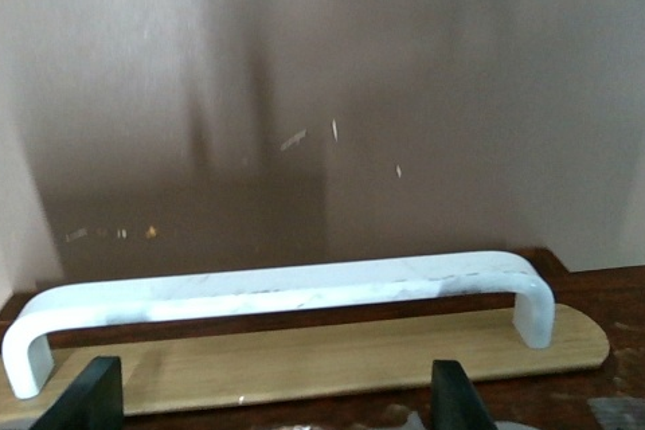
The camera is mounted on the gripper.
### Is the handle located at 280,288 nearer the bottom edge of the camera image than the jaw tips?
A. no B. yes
A

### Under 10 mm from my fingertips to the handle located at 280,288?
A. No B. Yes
A

